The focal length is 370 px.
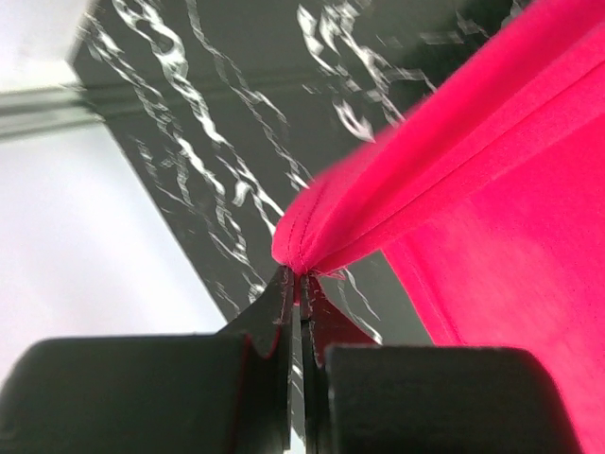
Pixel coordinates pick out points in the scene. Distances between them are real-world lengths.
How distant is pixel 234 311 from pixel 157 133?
16.9 centimetres

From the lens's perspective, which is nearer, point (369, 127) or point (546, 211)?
point (546, 211)

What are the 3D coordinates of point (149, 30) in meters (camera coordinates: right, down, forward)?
(-0.112, -0.145, 0.264)

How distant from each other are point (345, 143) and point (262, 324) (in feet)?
0.496

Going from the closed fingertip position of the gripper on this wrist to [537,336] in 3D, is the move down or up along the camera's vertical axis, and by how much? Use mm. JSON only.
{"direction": "down", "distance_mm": 37}

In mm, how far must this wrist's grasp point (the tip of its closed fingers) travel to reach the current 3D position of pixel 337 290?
118

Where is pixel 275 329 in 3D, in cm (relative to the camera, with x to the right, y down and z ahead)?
(-0.7, 2.3, 8.5)

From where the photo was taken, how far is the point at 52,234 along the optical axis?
1.068 ft

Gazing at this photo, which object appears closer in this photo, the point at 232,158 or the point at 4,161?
the point at 232,158

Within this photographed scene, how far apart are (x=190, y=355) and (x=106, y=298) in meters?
0.356

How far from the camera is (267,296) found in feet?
0.360

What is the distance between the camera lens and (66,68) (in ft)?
1.098

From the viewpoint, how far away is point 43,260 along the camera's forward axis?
31.5 cm

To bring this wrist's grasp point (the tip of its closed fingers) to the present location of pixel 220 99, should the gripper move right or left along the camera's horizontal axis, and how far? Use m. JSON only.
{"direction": "left", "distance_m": 0.055}

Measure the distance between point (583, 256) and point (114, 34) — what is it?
1.122 feet

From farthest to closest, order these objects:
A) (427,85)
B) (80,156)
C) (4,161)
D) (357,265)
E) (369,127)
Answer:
(80,156)
(4,161)
(357,265)
(369,127)
(427,85)

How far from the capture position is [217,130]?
26.5 centimetres

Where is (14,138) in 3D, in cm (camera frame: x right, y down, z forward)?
(-25.9, -8.2, 32.6)

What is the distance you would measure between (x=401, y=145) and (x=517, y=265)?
3.57 inches

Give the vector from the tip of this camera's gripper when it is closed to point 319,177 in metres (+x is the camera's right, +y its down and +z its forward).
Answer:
(0.011, -0.053, 0.084)

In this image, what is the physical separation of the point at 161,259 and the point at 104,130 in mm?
139

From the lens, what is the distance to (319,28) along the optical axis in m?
0.197

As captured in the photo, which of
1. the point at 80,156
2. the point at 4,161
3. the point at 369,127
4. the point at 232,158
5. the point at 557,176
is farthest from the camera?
the point at 80,156

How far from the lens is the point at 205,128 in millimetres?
271

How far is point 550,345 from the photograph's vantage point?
191mm

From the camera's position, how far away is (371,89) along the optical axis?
0.195 m

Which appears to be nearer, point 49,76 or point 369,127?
point 369,127
